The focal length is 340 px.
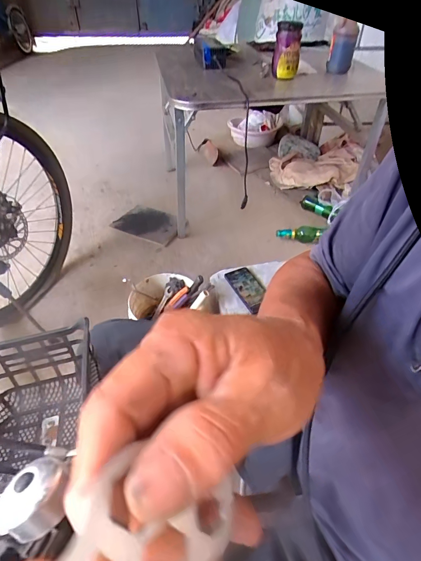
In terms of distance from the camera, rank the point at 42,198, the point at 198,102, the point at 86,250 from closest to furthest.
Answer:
1. the point at 198,102
2. the point at 42,198
3. the point at 86,250

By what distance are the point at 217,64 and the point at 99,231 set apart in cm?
83.1

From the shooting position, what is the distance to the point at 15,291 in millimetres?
1211

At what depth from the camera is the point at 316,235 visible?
1.353 meters

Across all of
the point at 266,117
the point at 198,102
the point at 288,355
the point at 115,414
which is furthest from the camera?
the point at 266,117

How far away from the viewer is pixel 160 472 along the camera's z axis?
0.098 meters

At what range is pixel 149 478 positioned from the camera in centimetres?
9.7

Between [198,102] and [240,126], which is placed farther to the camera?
[240,126]

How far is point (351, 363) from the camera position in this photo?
299mm

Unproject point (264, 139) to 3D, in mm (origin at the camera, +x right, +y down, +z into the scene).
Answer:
(291, -768, 1875)

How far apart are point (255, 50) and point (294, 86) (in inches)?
14.75

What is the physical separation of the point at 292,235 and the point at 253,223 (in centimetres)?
20.6

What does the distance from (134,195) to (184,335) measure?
1.686 metres

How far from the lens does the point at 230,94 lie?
1022 mm

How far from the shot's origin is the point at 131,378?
0.116 meters

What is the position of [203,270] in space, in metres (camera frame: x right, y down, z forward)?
(-0.031, -0.040, 1.413)

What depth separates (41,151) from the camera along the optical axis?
1.081 meters

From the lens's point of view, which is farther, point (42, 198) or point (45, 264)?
point (45, 264)

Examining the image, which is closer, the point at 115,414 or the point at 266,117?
the point at 115,414

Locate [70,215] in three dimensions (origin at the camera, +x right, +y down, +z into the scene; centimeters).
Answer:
(-53.6, -24.9, 131.5)

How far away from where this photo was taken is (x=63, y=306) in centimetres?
114.9

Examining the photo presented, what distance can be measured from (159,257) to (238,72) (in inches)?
28.35

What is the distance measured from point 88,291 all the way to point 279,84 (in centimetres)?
93.3
